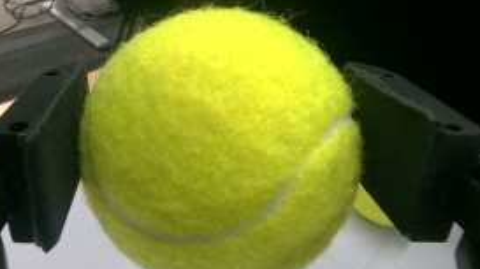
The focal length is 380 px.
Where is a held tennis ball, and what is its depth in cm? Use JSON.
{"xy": [222, 148], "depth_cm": 7.7}
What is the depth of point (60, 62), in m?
1.68
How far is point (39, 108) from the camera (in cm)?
8.5
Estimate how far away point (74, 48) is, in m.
1.78
